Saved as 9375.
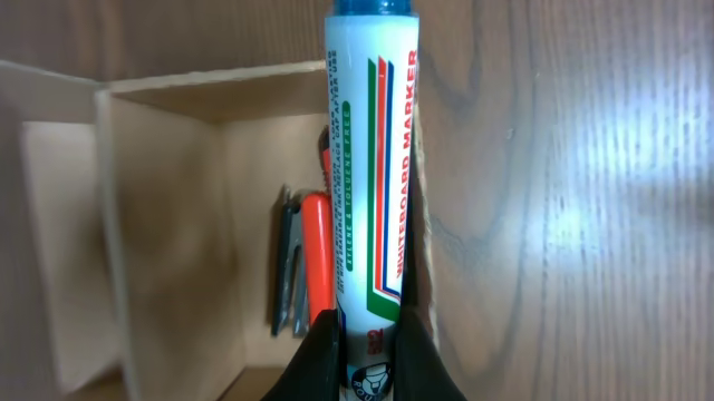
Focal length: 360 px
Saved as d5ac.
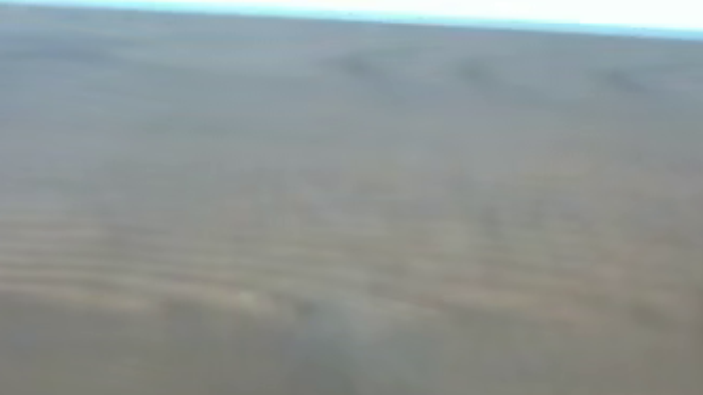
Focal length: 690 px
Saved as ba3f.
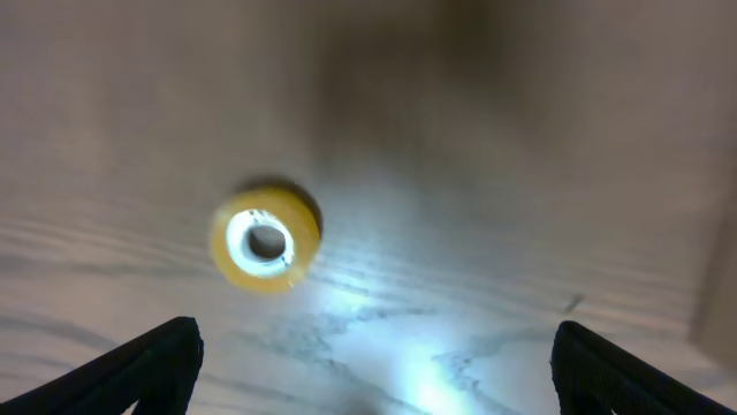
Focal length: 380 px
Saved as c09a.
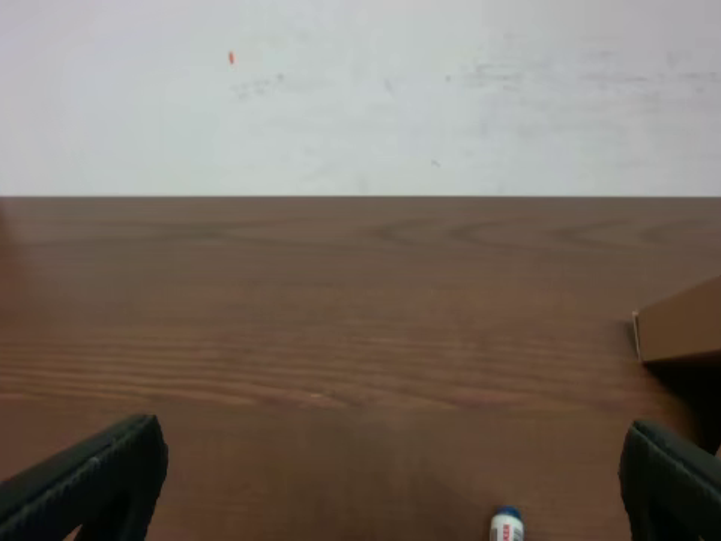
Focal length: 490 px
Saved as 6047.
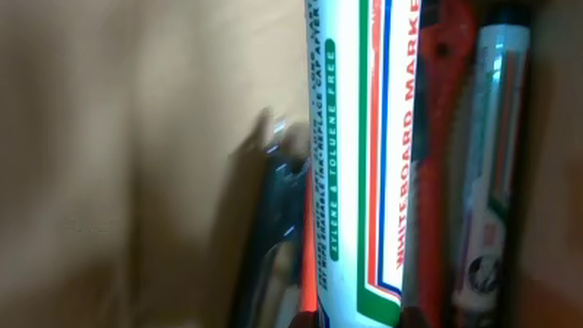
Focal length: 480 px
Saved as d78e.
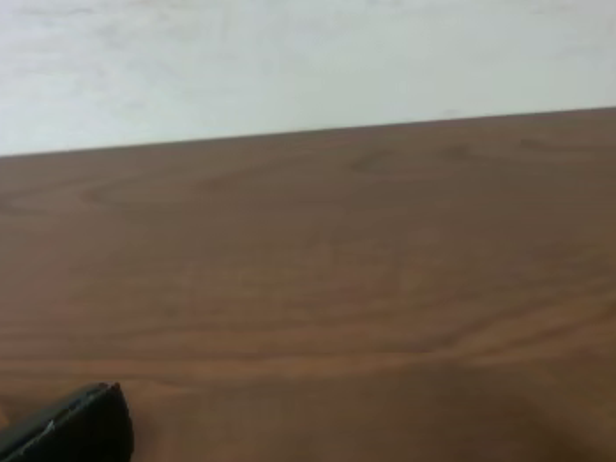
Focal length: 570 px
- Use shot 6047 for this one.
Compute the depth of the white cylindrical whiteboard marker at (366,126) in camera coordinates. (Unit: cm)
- 6.4cm
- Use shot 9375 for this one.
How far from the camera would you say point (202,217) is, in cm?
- 23.7cm
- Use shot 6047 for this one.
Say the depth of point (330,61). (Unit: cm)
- 6.3cm
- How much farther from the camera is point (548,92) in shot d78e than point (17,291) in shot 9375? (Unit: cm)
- 29.0cm
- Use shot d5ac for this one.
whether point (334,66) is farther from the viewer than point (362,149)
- yes
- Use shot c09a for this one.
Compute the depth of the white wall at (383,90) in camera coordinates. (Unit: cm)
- 53.2cm
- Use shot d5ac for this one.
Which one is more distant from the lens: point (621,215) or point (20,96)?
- point (20,96)
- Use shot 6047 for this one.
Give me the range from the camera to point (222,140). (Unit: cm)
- 16.5cm
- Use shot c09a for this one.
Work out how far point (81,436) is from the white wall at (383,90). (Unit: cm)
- 42.2cm
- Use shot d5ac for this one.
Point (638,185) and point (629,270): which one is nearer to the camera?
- point (629,270)
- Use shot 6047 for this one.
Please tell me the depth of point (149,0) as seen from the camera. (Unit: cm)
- 16.4cm
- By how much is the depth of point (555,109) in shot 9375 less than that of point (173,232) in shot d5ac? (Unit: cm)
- 13.9cm
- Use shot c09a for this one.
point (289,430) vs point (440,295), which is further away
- point (440,295)
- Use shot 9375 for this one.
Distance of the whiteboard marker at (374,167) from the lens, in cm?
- 6.5cm
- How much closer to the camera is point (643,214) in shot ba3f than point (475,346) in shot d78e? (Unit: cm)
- 12.5cm
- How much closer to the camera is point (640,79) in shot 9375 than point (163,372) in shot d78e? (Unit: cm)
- 12.7cm
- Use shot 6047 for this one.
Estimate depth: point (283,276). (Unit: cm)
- 16.3cm
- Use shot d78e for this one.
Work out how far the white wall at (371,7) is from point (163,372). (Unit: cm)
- 37.7cm
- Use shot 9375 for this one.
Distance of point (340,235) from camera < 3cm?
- no
